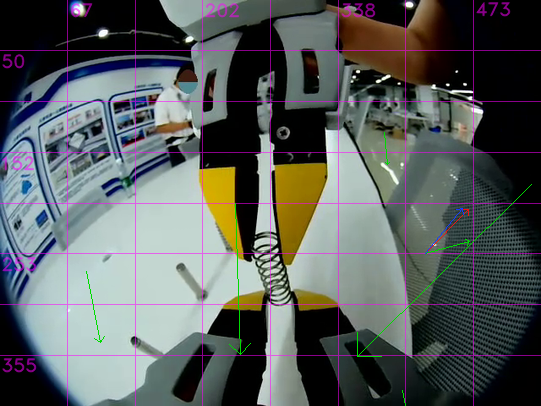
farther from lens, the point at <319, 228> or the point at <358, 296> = point at <319, 228>
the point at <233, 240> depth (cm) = 8
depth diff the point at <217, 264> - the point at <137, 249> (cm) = -6
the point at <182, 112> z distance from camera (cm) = 114
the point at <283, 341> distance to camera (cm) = 14
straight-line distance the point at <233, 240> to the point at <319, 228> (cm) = 22
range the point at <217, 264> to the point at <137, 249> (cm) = 23
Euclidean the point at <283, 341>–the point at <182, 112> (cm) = 152
